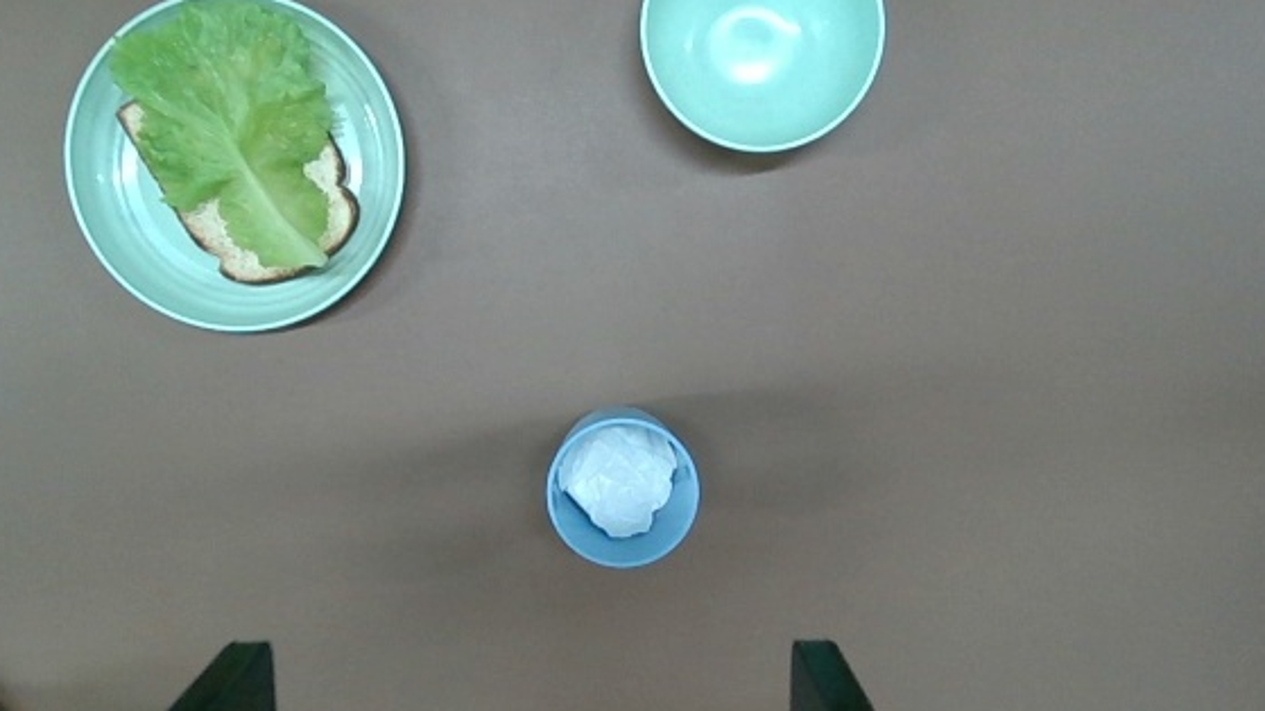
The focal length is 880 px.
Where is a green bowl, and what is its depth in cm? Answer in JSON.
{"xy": [761, 23], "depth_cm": 52.2}
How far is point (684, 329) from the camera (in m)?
0.551
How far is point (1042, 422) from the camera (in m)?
0.559
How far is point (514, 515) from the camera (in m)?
0.560
